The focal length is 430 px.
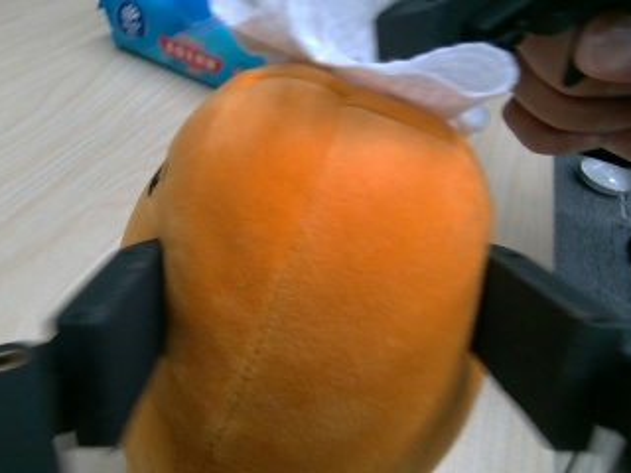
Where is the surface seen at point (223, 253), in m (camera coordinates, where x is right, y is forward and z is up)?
(-0.016, 0.075, -0.003)

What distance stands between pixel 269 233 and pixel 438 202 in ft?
0.102

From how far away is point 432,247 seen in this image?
0.078 meters

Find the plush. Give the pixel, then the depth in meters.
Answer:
(312, 267), 0.073 meters

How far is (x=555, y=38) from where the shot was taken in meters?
0.143

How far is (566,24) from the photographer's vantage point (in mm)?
115

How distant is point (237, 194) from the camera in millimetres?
75

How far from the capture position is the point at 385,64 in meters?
0.091

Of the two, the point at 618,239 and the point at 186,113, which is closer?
the point at 186,113

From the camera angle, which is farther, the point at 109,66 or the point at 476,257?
the point at 109,66

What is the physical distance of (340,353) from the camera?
7.3 cm

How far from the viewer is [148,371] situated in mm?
75

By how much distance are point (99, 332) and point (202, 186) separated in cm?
3.2

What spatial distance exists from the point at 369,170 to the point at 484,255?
0.099 ft

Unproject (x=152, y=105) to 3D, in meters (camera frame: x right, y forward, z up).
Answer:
(-0.122, 0.308, 0.098)

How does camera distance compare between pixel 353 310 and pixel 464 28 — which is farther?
pixel 464 28

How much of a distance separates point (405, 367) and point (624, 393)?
31 millimetres

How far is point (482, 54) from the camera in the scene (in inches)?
3.52
